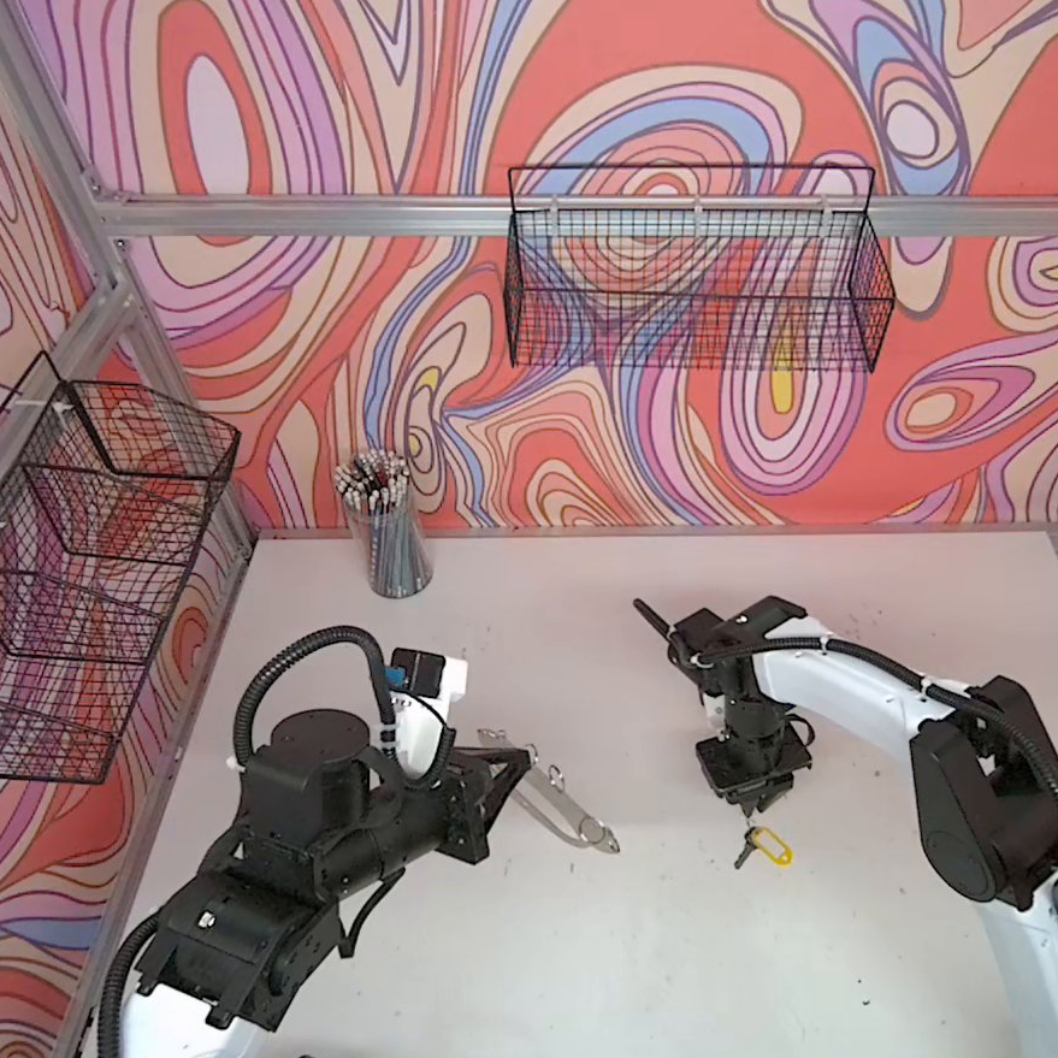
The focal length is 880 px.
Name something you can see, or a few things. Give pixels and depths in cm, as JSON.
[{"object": "loose key with yellow tag", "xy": [762, 841], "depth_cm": 94.5}, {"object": "metal cup of pens", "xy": [374, 489], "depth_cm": 104.0}]
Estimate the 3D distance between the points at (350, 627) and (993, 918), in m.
0.471
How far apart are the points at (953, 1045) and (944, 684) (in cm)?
41.6
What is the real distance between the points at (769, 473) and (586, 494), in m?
0.257
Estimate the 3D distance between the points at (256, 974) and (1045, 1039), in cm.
53.5
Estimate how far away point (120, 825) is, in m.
0.984
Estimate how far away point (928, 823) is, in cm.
60.0
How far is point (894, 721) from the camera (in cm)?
61.1
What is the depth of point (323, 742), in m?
0.520
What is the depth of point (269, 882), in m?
0.526
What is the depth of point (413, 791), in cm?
60.3
